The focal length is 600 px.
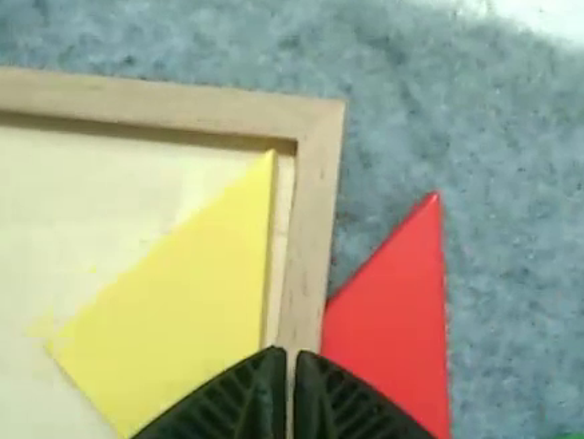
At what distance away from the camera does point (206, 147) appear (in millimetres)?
143

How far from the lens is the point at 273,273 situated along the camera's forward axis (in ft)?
0.461

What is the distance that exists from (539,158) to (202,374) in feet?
0.311

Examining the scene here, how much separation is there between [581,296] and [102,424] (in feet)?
0.390

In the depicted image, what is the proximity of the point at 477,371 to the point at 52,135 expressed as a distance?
11.5 cm

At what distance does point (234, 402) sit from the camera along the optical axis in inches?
4.20

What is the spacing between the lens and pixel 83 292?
144 millimetres

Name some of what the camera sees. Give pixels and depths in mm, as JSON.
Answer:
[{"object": "red triangle", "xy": [396, 320], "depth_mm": 140}]

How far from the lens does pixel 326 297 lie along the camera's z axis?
0.145 meters

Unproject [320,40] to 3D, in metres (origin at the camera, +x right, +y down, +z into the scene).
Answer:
(0.007, -0.042, 0.146)

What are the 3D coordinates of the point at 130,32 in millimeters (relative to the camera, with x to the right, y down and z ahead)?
(-38, -44, 149)

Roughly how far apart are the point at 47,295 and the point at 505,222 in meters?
0.110

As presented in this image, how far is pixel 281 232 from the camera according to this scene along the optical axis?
141mm

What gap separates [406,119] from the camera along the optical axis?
0.476 feet

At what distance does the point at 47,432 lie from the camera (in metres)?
0.145
